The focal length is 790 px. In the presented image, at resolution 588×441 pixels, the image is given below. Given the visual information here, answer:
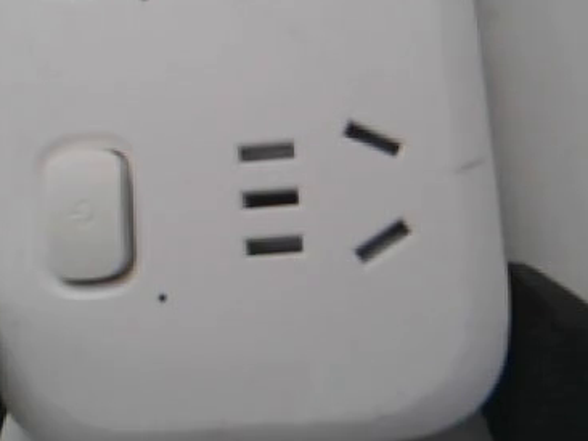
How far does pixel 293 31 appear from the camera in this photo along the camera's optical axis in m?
0.102

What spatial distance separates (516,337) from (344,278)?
0.030m

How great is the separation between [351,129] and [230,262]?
0.076ft

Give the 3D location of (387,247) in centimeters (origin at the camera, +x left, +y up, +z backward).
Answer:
(-1.2, -0.3, -10.1)

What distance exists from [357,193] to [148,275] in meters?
0.029

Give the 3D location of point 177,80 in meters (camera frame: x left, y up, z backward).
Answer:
(0.015, 0.018, -0.102)

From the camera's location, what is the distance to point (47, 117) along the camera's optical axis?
0.338 feet

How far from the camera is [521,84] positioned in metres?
0.133

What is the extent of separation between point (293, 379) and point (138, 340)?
0.066 feet

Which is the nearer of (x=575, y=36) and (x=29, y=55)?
(x=29, y=55)

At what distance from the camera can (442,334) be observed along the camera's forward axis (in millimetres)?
100

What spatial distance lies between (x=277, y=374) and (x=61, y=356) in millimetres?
28

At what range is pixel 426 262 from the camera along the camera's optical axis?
10.1 centimetres

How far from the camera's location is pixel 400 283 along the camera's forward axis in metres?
0.100

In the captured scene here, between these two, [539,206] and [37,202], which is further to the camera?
[539,206]

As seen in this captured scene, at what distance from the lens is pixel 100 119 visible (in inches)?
4.04

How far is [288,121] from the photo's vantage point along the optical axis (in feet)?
0.333

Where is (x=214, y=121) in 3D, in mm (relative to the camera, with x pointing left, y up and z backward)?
(10, 13, -102)

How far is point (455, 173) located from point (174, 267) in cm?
3.7

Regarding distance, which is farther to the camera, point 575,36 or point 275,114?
point 575,36

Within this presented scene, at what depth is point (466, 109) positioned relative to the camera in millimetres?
102
